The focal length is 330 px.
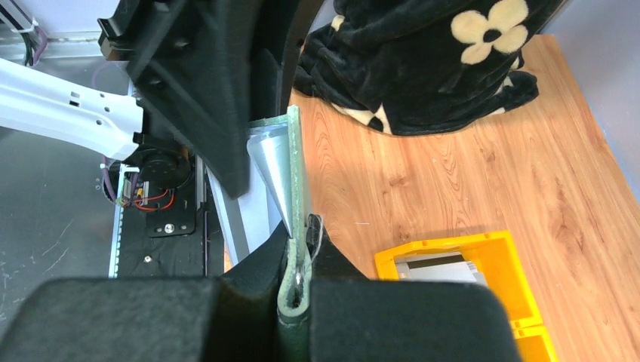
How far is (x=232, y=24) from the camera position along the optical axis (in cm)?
12.8

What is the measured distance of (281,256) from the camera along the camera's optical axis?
0.09 meters

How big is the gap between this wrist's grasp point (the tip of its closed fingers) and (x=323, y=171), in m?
0.39

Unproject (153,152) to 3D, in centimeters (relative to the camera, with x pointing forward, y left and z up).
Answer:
(38.4, 19.4, 3.1)

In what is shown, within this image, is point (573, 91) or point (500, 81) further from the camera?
point (573, 91)

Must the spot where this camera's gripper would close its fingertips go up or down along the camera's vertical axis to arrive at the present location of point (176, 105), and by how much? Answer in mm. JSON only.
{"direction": "up", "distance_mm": 55}

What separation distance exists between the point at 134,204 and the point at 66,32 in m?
0.38

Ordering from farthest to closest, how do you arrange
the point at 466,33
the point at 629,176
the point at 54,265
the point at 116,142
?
1. the point at 629,176
2. the point at 54,265
3. the point at 466,33
4. the point at 116,142

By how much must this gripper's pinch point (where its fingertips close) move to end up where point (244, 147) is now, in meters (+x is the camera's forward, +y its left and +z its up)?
(0.003, 0.028, 0.034)

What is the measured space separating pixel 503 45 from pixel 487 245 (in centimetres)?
27.5

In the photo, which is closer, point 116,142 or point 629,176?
point 116,142

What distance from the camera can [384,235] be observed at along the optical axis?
0.50m

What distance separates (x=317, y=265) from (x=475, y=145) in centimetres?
57.4

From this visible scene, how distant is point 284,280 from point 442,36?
1.448 feet

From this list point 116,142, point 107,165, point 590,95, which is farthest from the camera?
point 590,95

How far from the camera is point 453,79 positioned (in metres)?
0.49

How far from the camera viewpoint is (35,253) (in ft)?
1.47

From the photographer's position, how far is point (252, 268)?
8.4cm

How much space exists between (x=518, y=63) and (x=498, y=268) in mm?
425

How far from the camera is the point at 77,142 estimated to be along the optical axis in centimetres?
34.4

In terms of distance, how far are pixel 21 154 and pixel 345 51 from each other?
534 millimetres

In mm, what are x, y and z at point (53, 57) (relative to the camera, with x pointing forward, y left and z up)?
(581, 477, 219)

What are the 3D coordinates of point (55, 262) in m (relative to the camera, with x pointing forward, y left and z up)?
(0.447, 0.364, -0.116)

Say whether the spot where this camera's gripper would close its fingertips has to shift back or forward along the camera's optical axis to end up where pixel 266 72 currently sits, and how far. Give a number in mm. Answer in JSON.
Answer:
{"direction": "forward", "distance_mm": 22}

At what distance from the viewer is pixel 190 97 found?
15.0 cm

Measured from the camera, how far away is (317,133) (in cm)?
56.2

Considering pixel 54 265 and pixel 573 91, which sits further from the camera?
pixel 573 91
